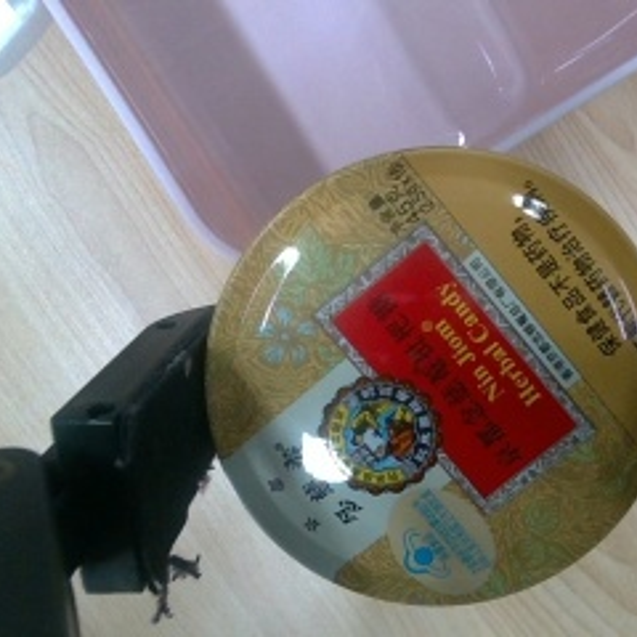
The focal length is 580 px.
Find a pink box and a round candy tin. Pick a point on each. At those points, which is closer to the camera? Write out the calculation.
Pink box: pixel (264, 88), depth: about 24.6 cm
Round candy tin: pixel (439, 341), depth: about 8.0 cm
Comparison: 8.0 < 24.6
Answer: round candy tin
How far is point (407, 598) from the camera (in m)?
0.086
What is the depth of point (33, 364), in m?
0.247
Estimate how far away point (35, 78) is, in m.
0.236
